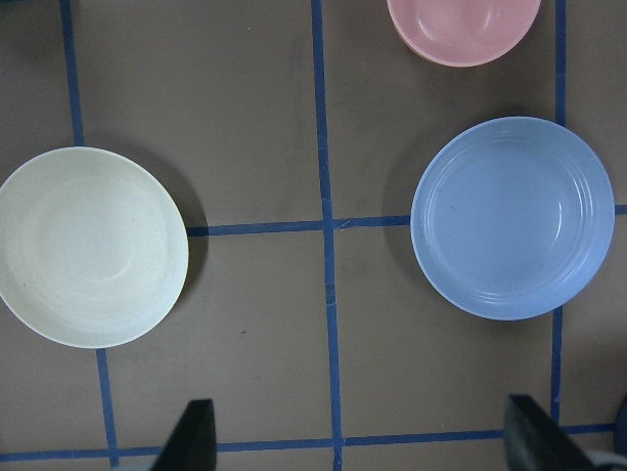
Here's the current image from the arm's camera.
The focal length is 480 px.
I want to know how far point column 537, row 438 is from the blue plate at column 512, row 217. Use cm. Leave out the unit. 39.4
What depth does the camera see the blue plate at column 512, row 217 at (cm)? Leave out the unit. 48.3
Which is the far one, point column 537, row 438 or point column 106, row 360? point column 106, row 360
